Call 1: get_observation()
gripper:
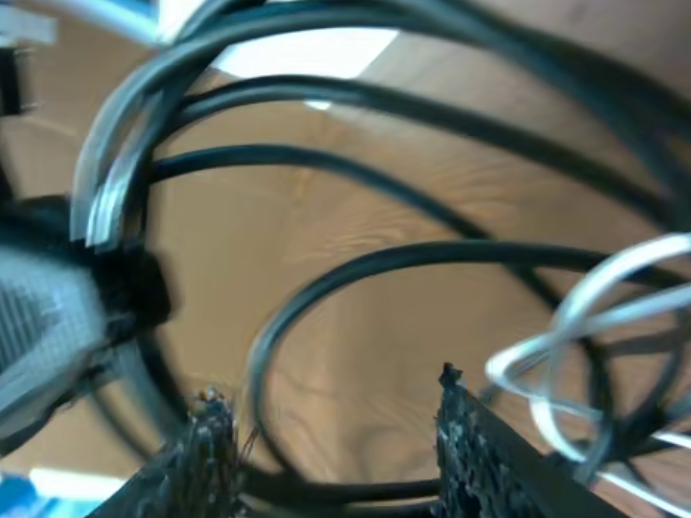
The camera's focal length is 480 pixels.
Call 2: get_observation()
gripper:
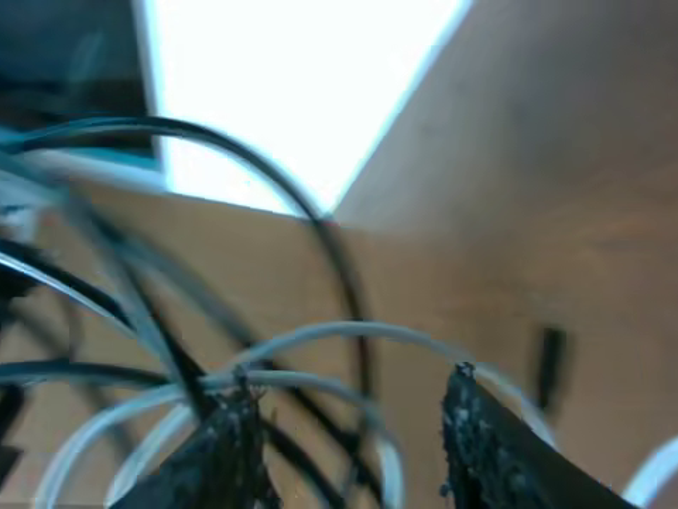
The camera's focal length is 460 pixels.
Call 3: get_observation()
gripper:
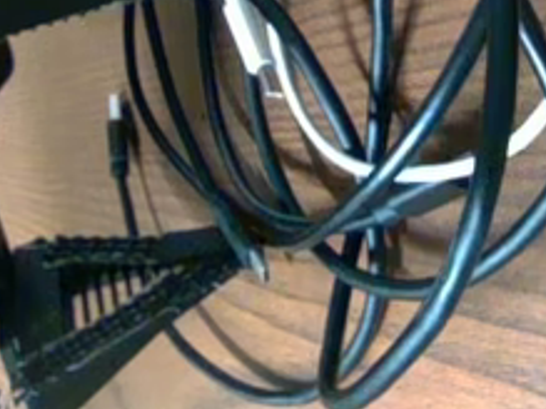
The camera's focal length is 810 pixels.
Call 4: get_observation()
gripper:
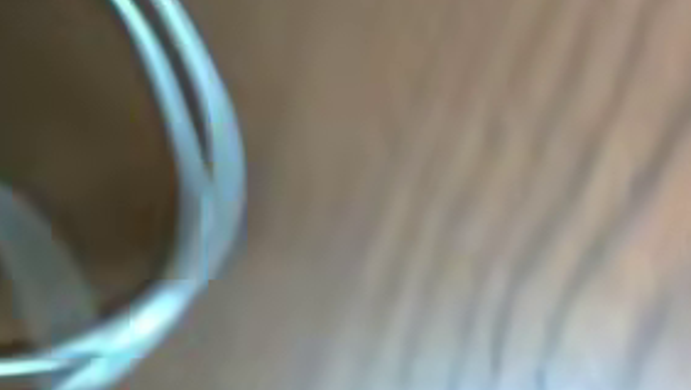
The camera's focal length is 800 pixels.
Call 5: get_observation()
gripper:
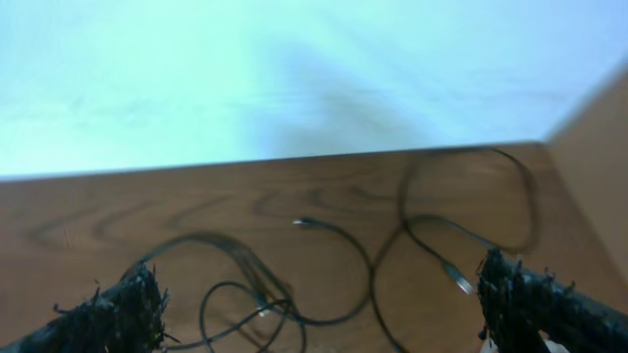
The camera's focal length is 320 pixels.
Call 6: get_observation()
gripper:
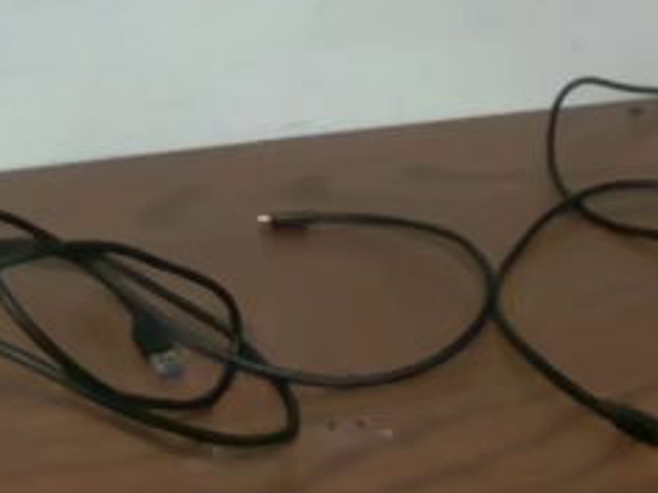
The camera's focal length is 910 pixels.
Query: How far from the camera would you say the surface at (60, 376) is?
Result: about 0.392 m
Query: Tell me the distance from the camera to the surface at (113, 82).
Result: about 0.584 m
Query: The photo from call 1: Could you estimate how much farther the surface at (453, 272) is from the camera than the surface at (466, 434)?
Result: about 0.334 m
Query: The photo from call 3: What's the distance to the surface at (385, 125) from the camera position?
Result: about 0.189 m
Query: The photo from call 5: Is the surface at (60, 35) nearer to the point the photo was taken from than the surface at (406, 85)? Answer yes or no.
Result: yes
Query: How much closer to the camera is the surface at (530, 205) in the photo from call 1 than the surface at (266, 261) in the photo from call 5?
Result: 0.126 m
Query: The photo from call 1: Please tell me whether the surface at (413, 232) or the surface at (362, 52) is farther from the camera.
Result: the surface at (362, 52)
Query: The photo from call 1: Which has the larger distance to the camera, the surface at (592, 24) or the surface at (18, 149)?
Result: the surface at (18, 149)
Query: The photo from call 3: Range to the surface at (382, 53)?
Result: about 0.183 m
